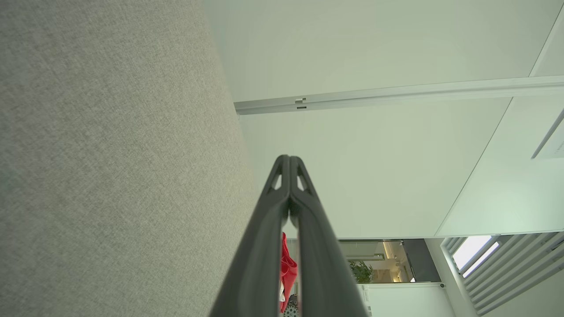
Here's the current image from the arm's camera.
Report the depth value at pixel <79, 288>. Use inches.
Looks like 5.0 in.

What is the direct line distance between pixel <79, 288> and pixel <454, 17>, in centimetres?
Somewhere around 85.0 cm.

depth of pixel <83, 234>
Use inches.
Around 5.2 in.

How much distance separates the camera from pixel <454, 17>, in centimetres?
Approximately 55.0 cm.

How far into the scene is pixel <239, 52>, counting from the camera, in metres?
Roughly 0.647 m.

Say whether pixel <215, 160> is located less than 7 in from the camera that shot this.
no

